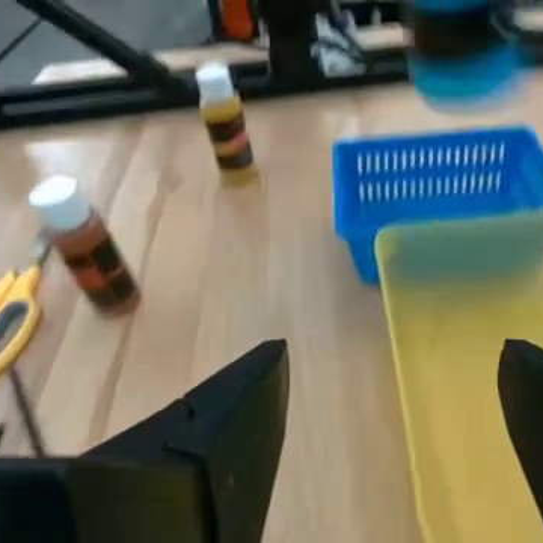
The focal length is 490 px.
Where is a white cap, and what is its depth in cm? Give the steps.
Pixel: (62, 205)
Edge pixels: (44, 179), (76, 227)
Size in the image = √((76 − 44)² + (227 − 179)²) = 58 px
Real size ≈ 3.5 cm
Depth = focal length × real size / size in the image = 490 × 3.5 / 58 = 29.6 cm
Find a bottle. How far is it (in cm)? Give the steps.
Pixel: (79, 234)
Edge pixels: (46, 180), (124, 311)
Size in the image = √((124 − 46)² + (311 − 180)²) = 152 px
Real size ≈ 9.9 cm
Depth = focal length × real size / size in the image = 490 × 9.9 / 152 = 31.9 cm
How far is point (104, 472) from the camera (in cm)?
4.0
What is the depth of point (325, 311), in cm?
33.7
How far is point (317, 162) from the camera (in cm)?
46.6
